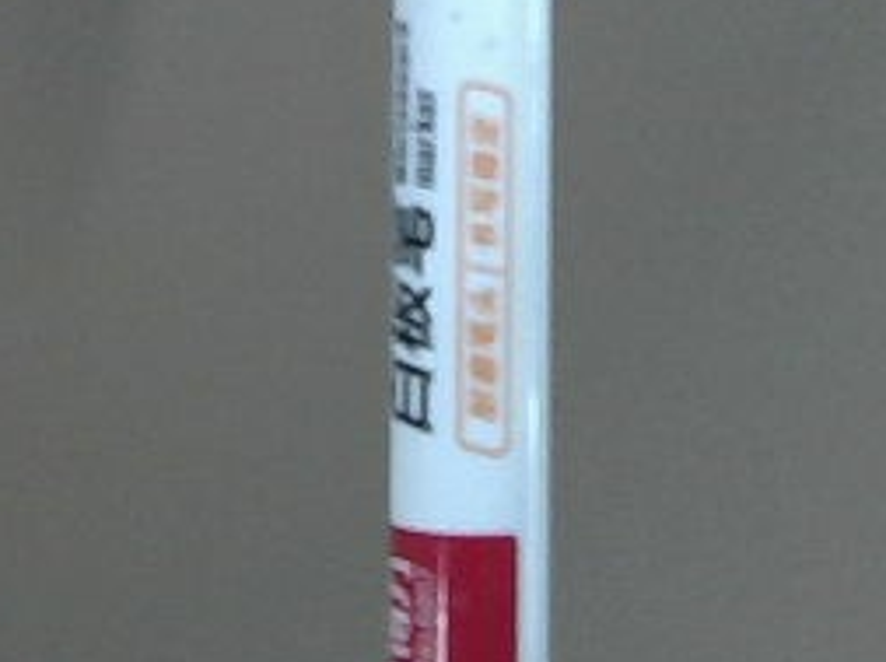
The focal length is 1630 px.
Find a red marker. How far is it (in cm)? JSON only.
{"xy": [467, 576], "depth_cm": 13.3}
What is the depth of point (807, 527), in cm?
30.5
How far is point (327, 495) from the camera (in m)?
0.298
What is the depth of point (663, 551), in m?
0.302
